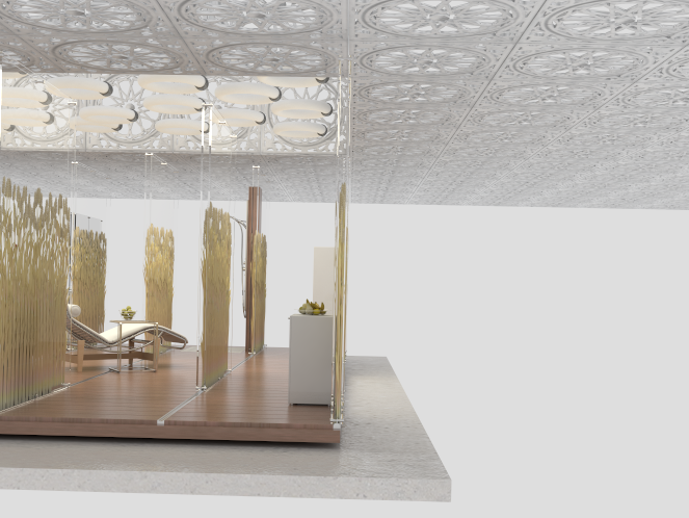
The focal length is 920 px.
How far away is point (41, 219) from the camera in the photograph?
7.47 meters

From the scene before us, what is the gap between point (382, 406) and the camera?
8.84m

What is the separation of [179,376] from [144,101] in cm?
325

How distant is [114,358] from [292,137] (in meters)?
4.28

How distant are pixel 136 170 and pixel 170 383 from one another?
6.89 m

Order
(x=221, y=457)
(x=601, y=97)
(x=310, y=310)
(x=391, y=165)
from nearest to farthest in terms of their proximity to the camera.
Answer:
(x=221, y=457), (x=310, y=310), (x=601, y=97), (x=391, y=165)

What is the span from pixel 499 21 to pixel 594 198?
12310 mm

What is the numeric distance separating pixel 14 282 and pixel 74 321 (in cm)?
293

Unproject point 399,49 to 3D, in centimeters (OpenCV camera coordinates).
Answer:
(42, -159, 709)

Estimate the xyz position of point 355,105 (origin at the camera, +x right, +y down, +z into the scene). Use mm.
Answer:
(113, -1535, 9304)

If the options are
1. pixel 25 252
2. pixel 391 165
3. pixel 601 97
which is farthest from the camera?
pixel 391 165

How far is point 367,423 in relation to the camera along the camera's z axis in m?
7.67

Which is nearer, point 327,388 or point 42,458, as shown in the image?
point 42,458

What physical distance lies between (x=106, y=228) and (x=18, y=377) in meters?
7.43

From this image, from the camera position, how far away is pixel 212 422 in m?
6.48

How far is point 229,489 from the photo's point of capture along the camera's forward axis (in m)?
5.50

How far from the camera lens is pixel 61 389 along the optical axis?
26.5ft

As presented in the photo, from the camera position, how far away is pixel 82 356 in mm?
9743

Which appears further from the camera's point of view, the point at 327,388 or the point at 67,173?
the point at 67,173

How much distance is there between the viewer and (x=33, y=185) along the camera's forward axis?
7287 mm

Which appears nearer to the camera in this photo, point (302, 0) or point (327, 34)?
point (302, 0)

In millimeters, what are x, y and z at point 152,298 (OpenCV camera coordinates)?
(-2466, 501, 11757)

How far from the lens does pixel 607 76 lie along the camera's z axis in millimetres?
7857
